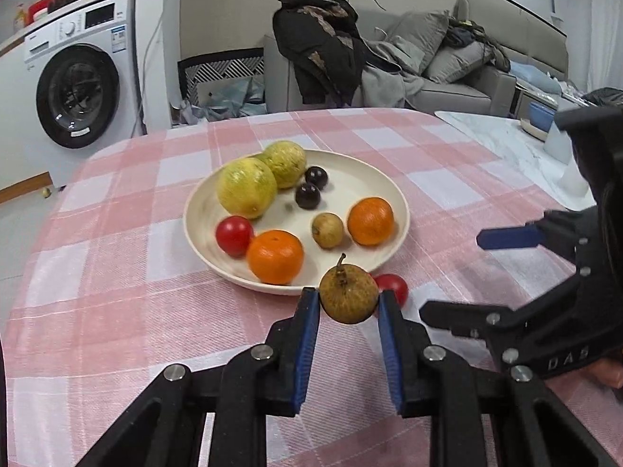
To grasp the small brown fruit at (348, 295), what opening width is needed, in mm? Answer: Close to 26 mm.
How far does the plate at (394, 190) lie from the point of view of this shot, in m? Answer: Estimated at 0.275 m.
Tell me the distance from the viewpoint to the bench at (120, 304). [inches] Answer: Approximately 6.5 in.
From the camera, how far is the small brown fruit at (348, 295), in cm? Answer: I'd say 11.3 cm.
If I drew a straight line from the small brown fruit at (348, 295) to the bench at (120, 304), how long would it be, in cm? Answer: Just about 18.5 cm.
